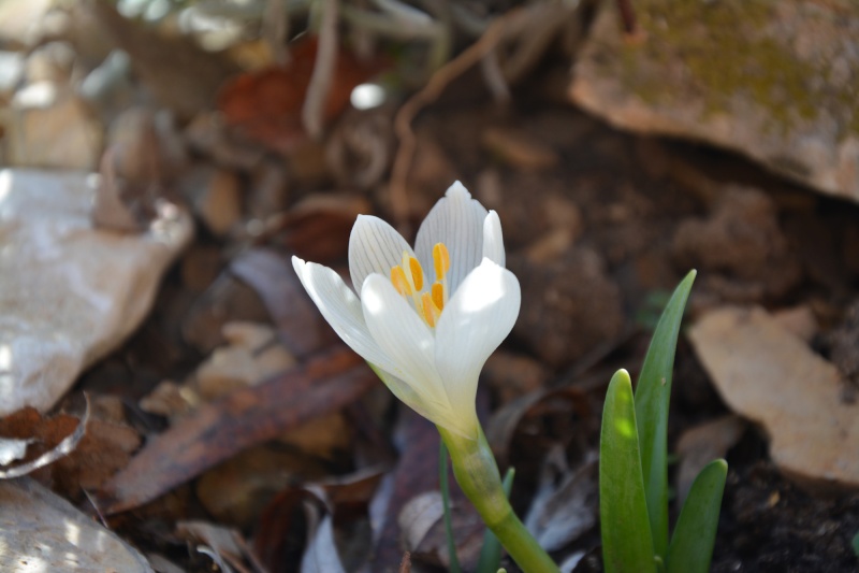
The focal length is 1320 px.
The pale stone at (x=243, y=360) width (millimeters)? Approximately 17 mm.
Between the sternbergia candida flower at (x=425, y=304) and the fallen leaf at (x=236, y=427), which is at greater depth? The fallen leaf.
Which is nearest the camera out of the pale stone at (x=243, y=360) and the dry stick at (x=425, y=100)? The pale stone.
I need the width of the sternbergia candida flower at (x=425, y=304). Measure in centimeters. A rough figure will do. Approximately 4 cm.
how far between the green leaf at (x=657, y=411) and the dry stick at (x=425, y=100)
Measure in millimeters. Approximately 151 mm.
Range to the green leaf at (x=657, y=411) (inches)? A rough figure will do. Approximately 10 in.
